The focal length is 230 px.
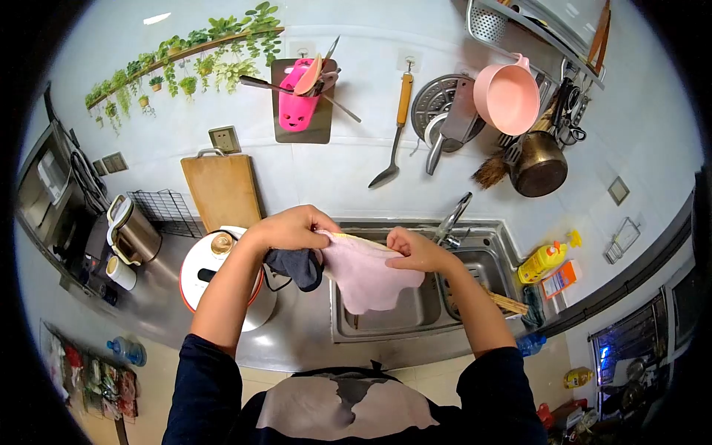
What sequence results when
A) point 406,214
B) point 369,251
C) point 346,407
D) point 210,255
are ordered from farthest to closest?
point 406,214
point 210,255
point 369,251
point 346,407

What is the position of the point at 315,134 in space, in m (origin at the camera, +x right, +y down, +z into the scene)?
(-0.124, -0.233, 0.555)

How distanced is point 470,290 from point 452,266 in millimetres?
57

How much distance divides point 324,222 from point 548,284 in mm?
1017

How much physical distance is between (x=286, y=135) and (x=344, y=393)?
0.587 meters

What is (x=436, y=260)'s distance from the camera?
0.394 meters

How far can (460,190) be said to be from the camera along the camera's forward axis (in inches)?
30.30

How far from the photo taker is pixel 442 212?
845 millimetres

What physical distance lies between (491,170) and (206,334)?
0.792 meters

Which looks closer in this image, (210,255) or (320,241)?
(320,241)

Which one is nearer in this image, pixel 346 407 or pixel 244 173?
pixel 346 407

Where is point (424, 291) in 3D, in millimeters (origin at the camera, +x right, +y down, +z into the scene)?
(255, 279, 893)

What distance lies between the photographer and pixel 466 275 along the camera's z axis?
1.233 ft

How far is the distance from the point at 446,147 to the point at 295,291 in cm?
67.4

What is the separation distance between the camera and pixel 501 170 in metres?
0.590

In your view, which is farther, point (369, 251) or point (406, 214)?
point (406, 214)

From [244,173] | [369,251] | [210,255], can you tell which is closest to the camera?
[369,251]

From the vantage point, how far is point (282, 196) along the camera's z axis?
2.350ft

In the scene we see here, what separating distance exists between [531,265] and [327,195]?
0.844 meters

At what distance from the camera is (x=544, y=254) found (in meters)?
0.669

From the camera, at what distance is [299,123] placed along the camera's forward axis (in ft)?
1.509

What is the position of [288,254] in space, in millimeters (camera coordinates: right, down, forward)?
(-109, 45, 321)

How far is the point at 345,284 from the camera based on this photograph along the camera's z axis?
447 millimetres
